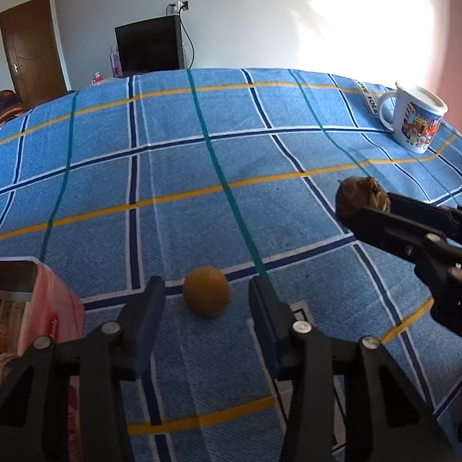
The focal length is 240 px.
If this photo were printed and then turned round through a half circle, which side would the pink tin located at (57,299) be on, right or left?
right
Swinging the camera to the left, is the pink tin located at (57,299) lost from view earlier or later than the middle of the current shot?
later
